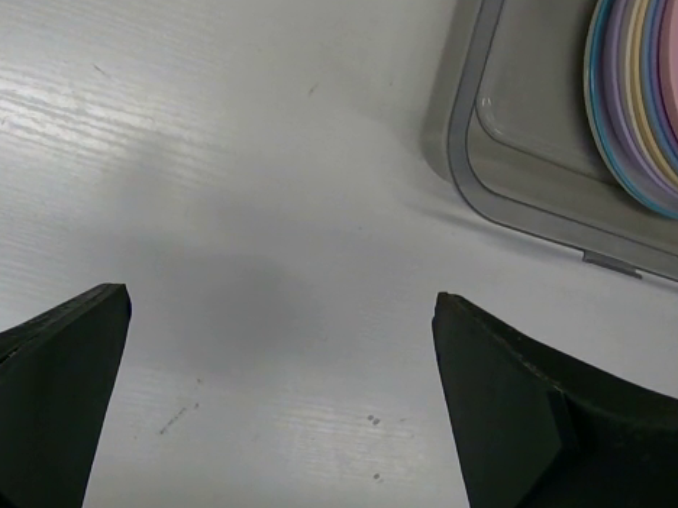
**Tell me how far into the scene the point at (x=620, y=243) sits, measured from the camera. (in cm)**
Estimated at 40.0 cm.

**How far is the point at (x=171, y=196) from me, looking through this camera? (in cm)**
Looks like 31.0 cm.

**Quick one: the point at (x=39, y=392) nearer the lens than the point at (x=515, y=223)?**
yep

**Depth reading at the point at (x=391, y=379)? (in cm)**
It's roughly 37.4 cm from the lens.

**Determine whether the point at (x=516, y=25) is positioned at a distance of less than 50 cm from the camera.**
yep

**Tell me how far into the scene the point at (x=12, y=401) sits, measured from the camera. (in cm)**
I'd estimate 8.9 cm.

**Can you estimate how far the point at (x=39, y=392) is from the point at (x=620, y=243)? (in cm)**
Just about 39.0 cm.

